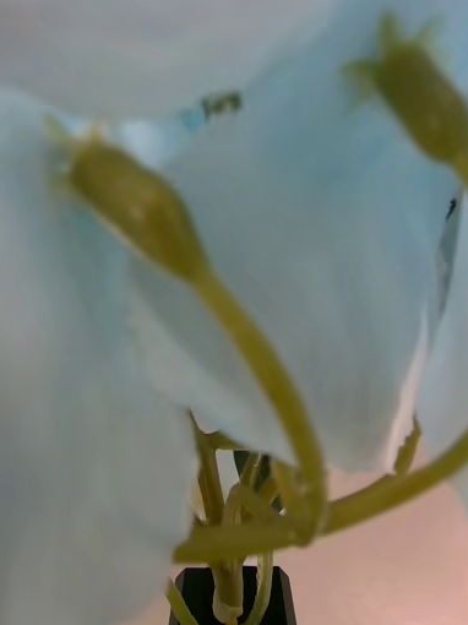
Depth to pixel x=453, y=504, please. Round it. Approx. 15 centimetres
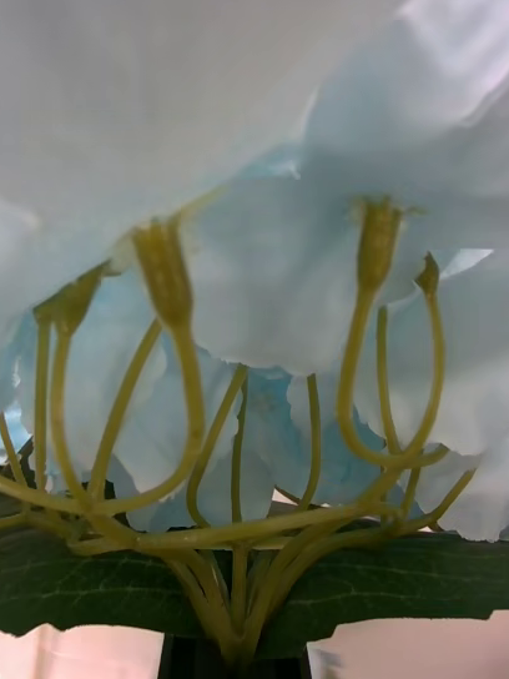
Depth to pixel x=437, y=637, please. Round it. Approx. 36 centimetres
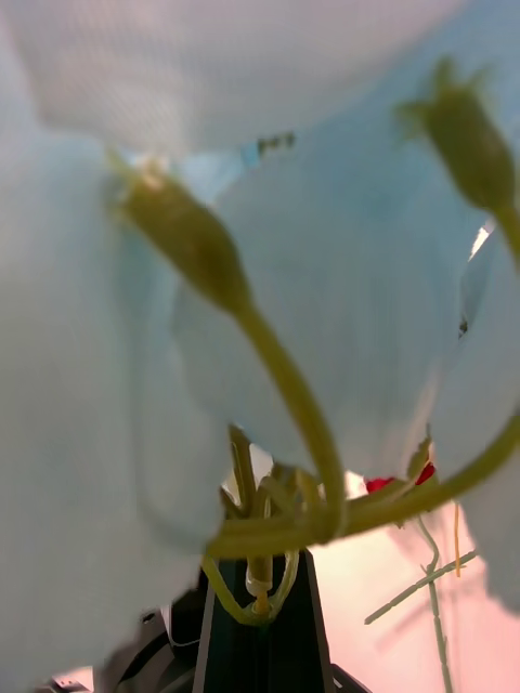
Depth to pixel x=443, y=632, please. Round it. Approx. 37 centimetres
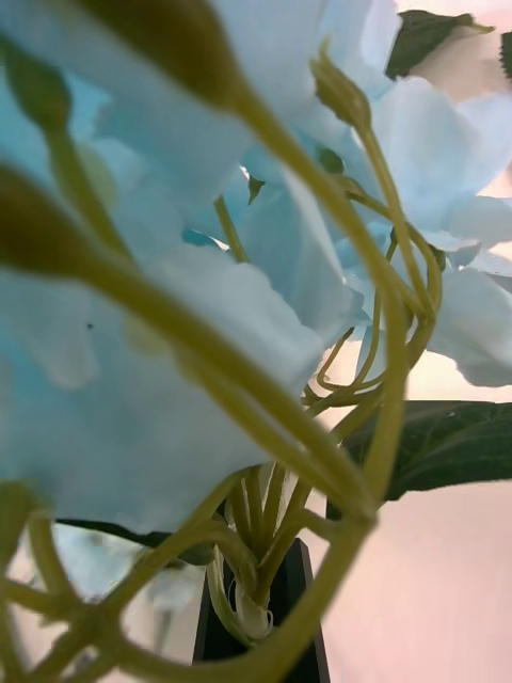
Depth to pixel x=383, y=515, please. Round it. Approx. 25 centimetres
